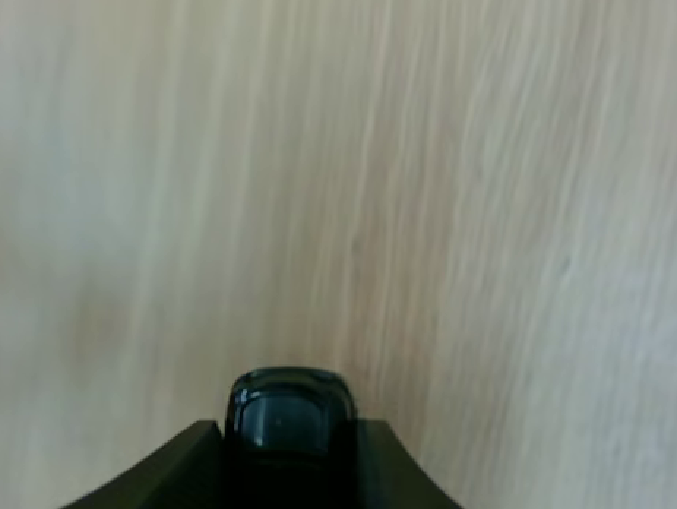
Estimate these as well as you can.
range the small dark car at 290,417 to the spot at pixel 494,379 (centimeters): 6
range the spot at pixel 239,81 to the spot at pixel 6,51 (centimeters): 6
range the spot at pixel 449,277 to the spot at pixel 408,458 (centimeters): 6
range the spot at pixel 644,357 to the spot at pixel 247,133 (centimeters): 11
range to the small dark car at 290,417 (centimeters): 11
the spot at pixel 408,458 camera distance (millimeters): 95
